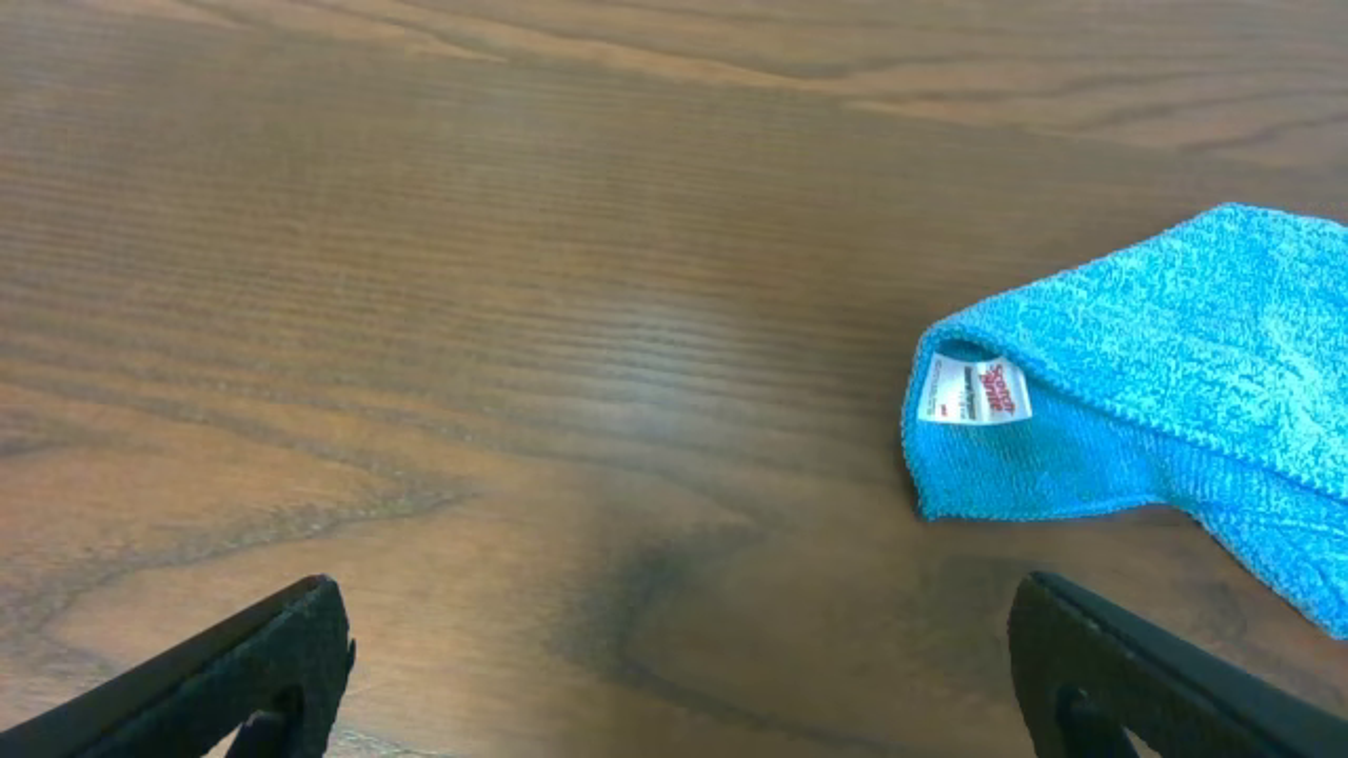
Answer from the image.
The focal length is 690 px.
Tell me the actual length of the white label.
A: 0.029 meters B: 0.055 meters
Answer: A
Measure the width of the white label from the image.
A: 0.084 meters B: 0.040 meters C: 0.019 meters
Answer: C
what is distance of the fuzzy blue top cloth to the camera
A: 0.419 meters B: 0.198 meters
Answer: B
